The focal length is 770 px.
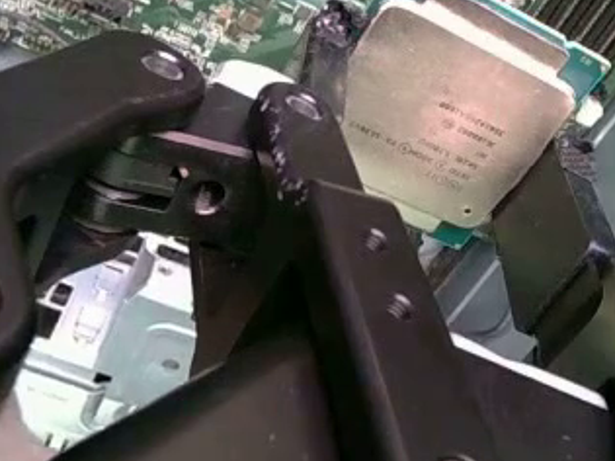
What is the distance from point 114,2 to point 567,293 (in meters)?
0.217

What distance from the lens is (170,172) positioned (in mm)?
106

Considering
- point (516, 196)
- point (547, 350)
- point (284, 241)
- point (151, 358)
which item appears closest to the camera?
point (284, 241)

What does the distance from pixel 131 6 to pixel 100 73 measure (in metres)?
0.202

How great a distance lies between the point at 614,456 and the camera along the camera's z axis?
87mm

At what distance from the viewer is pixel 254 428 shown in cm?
7.0

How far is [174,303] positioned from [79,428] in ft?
0.274

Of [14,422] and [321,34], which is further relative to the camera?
[321,34]

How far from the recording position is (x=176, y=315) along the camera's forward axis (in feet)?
0.890

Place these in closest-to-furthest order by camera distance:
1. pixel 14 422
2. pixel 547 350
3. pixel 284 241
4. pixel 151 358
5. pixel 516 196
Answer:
1. pixel 14 422
2. pixel 284 241
3. pixel 547 350
4. pixel 516 196
5. pixel 151 358

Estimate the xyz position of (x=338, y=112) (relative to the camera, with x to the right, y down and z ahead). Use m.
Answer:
(0.005, -0.019, 0.124)

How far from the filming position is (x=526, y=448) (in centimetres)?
8.2

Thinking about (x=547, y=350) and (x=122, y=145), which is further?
(x=547, y=350)

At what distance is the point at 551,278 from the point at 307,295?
6.4 centimetres

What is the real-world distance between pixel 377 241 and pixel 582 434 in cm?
3.2

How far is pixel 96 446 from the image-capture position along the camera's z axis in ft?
0.210

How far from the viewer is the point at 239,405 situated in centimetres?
7.1

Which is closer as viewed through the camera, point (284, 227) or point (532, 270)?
point (284, 227)

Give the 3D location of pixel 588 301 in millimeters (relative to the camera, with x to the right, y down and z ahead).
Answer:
(45, 11, 121)

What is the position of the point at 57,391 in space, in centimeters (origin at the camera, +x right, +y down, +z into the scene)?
(-9.2, 6.0, 30.4)

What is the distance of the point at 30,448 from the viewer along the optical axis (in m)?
0.068

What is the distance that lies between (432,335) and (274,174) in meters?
0.033

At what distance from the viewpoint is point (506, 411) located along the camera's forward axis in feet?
0.280
